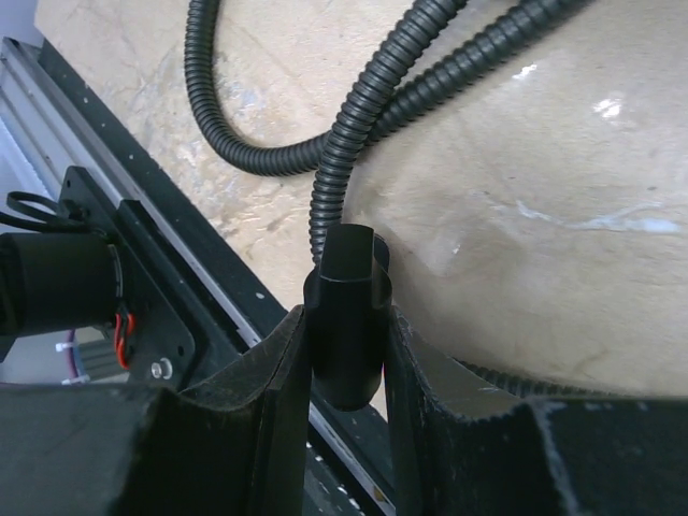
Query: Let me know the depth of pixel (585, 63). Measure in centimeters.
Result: 13.2 cm.
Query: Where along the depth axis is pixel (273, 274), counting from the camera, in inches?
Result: 8.5 in.
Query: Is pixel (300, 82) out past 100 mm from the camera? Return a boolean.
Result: True
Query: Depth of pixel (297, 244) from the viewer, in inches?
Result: 8.1 in.
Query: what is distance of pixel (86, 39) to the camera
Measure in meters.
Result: 0.322 m.
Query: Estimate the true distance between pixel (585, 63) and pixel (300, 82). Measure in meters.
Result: 0.122 m.
